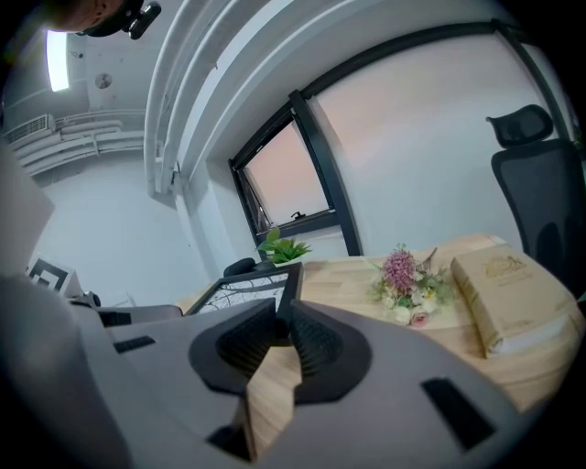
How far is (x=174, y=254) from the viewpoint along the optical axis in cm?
154.2

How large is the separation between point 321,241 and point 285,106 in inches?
40.47

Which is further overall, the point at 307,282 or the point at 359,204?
the point at 359,204

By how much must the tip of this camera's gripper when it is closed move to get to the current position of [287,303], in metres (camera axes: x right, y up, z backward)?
(0.007, -0.012, -0.015)

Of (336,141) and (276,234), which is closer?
(276,234)

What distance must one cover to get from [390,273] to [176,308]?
0.325 m

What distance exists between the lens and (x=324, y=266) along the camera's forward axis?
0.546 metres

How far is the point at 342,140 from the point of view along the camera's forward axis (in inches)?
28.11

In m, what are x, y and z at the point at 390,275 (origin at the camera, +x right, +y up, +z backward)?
(0.183, -0.073, -0.207)

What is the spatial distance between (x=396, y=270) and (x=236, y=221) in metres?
1.288

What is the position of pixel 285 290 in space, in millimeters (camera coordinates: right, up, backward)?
(-2, -59, -137)

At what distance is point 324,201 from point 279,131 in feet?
2.074

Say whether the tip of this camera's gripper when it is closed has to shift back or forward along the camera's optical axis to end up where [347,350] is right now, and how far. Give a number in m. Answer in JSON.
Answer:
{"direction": "back", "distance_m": 0.059}

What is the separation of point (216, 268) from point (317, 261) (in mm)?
1532

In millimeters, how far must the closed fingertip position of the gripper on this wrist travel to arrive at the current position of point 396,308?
217

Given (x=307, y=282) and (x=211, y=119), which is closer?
(x=307, y=282)

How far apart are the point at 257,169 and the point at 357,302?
4.418ft

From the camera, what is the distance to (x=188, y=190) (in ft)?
5.183

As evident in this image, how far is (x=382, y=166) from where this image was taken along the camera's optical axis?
63.1 cm

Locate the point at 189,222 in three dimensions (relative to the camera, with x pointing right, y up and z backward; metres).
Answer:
(-1.186, 0.147, -1.485)

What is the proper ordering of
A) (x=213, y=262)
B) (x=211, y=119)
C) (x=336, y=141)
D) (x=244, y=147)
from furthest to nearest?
(x=213, y=262) > (x=244, y=147) > (x=211, y=119) > (x=336, y=141)

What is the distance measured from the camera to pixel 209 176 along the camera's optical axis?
113.7cm

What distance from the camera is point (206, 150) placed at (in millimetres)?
1072

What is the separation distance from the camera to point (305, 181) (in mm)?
1021

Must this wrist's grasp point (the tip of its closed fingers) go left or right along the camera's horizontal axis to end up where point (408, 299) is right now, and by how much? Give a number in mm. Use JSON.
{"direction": "right", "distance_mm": 221}

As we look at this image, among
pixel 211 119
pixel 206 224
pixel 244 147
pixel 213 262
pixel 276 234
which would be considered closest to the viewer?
pixel 276 234

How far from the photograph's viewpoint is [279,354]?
208 mm
